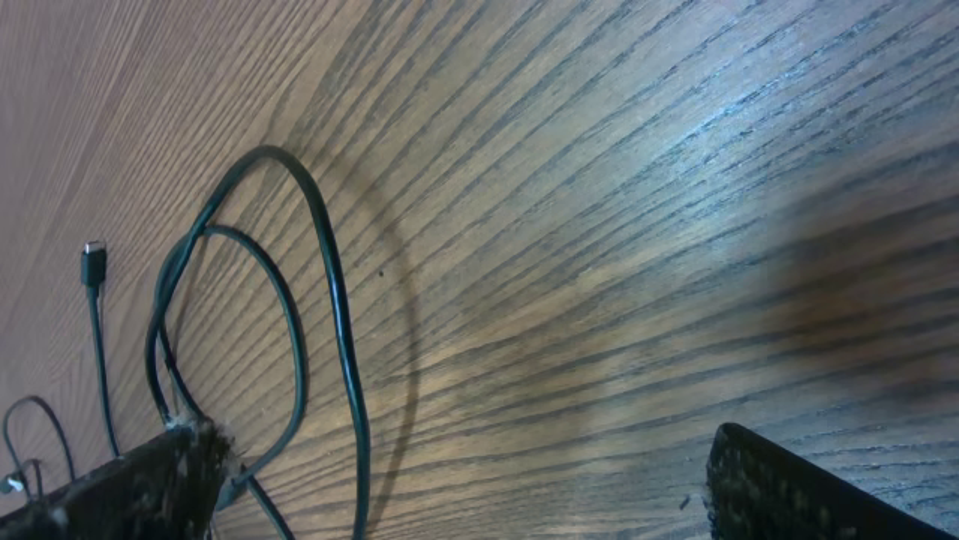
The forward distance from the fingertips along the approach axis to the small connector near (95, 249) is 21 cm.
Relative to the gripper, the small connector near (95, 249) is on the left.
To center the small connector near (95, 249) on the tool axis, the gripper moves 24 cm left and 4 cm down.
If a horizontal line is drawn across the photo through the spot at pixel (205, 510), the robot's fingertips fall above it.
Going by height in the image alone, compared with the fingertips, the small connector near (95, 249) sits higher.
